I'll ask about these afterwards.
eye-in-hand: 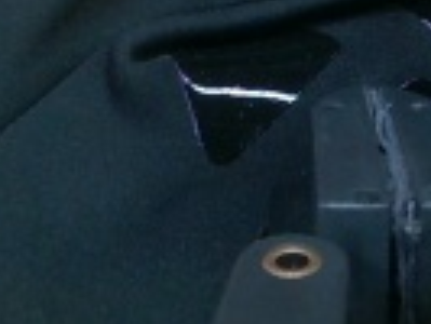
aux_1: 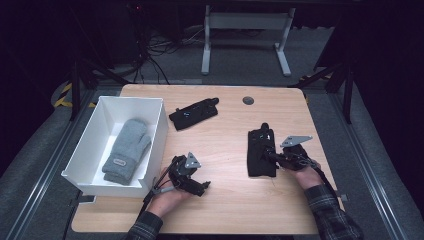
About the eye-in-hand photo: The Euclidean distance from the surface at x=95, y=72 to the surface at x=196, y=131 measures 0.8 in.
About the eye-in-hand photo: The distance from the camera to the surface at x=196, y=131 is 4.1 in.
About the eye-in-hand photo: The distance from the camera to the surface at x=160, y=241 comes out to 3.9 in.
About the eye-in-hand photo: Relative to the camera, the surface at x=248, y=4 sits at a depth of 4.4 in.
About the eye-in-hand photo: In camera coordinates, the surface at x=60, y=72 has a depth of 4.4 in.
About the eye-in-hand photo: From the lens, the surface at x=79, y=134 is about 4.2 in away.
